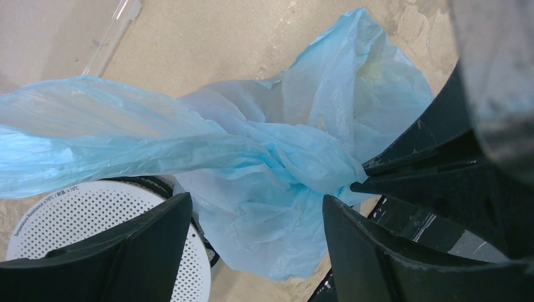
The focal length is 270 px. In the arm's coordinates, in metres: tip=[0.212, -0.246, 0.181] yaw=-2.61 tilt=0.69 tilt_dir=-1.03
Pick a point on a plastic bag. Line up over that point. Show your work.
Plastic bag: pixel (264, 144)
Where the gripper would land: (258, 189)
Gap right in the picture ≈ 0.003 m
Gap up in the picture ≈ 0.027 m
Picture right, in the arm's axes = (cos(yaw), sin(yaw)) = (cos(-2.61), sin(-2.61)) = (-0.862, -0.507)
Picture up, in the arm's axes = (-sin(yaw), cos(yaw)) = (0.507, -0.862)
Move = gap right × picture right + gap up × picture up = 0.003 × (-0.862, -0.507) + 0.027 × (0.507, -0.862) = (0.011, -0.025) m
Goal = tip + move = (0.212, -0.246) + (0.011, -0.025) = (0.223, -0.271) m
Length of the move = √(0.011² + (-0.025)²) = 0.027 m
Lined up before the move (within 0.02 m)? 0.027 ≥ 0.02, so no
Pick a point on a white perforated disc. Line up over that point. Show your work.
White perforated disc: pixel (84, 209)
Where the gripper would land: (258, 189)
Gap right in the picture ≈ -0.169 m
Gap up in the picture ≈ -0.045 m
Picture right, in the arm's axes = (cos(yaw), sin(yaw)) = (cos(-2.61), sin(-2.61)) = (-0.862, -0.507)
Picture up, in the arm's axes = (-sin(yaw), cos(yaw)) = (0.507, -0.862)
Move = gap right × picture right + gap up × picture up = -0.169 × (-0.862, -0.507) + (-0.045) × (0.507, -0.862) = (0.123, 0.124) m
Goal = tip + move = (0.212, -0.246) + (0.123, 0.124) = (0.335, -0.122) m
Length of the move = √(0.123² + 0.124²) = 0.175 m
Lined up before the move (within 0.02 m)? 0.175 ≥ 0.02, so no
